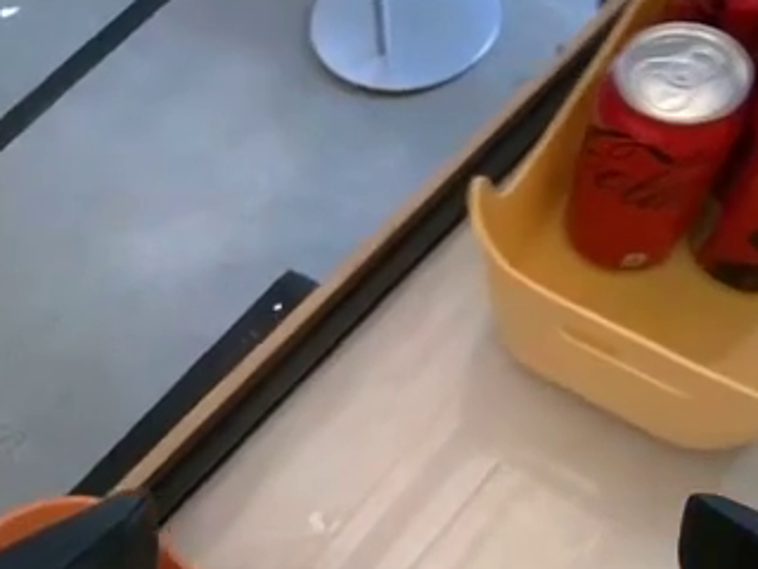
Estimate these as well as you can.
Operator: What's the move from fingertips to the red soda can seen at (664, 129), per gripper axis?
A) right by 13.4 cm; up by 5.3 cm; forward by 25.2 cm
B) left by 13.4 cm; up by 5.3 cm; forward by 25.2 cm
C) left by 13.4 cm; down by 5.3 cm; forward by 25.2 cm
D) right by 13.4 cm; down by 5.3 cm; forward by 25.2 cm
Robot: A
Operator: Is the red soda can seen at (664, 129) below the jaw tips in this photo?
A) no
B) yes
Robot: A
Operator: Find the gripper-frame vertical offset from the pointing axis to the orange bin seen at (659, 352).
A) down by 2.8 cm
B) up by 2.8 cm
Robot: A
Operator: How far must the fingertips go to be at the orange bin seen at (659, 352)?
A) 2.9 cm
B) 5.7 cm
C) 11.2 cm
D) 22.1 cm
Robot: D
